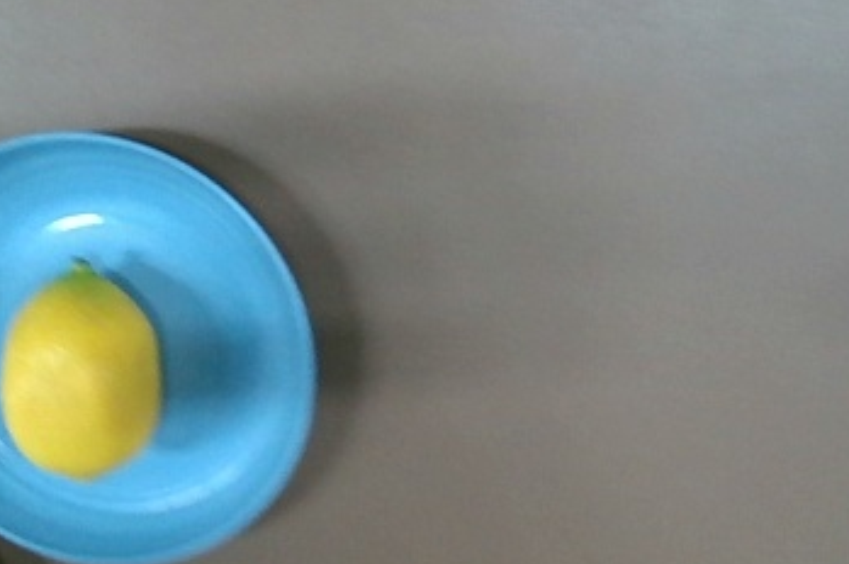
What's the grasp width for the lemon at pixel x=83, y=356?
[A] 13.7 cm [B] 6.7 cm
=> B
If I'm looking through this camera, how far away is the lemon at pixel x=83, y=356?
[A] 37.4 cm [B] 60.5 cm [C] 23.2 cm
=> A
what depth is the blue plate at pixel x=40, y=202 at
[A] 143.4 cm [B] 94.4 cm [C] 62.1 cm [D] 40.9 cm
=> D
